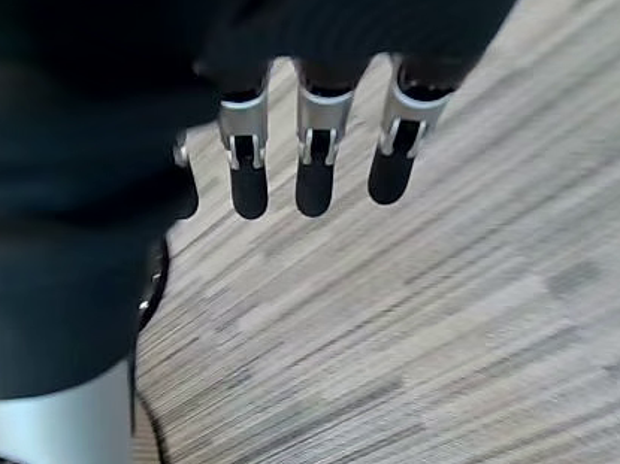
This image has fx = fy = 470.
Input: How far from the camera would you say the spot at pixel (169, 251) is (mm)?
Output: Approx. 1001 millimetres
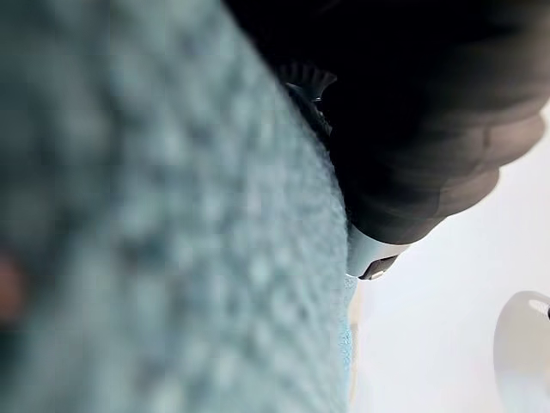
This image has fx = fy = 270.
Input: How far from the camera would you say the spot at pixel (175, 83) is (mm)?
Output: Approx. 39 millimetres
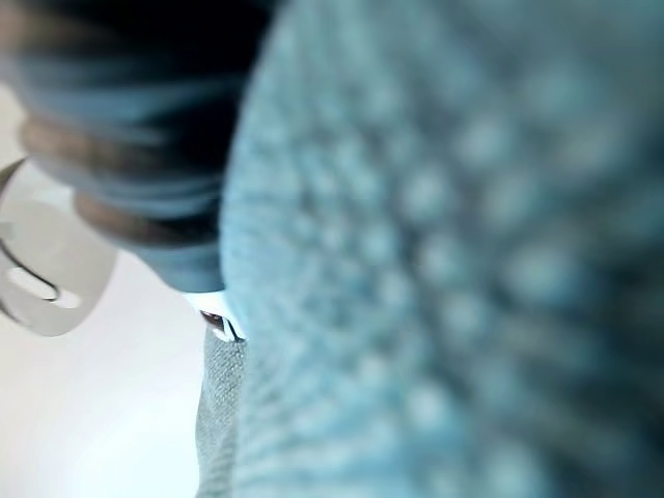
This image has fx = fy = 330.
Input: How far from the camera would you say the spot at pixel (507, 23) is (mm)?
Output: Approx. 41 millimetres
